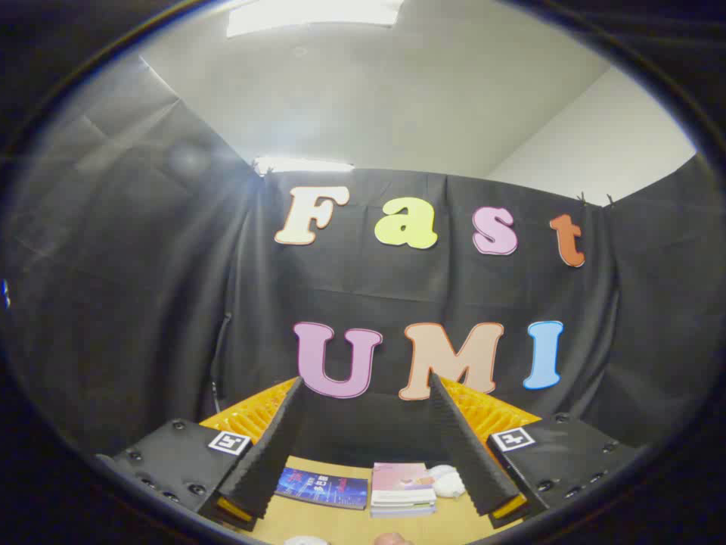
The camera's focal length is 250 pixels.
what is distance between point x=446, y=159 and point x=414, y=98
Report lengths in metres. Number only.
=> 1.12
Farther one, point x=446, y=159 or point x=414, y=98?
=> point x=446, y=159
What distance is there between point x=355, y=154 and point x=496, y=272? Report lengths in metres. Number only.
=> 2.60
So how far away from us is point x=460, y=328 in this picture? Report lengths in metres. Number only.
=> 0.79
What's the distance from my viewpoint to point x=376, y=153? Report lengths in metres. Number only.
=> 2.73
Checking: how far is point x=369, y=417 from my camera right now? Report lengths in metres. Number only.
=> 0.72
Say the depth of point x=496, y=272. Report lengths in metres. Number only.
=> 0.85
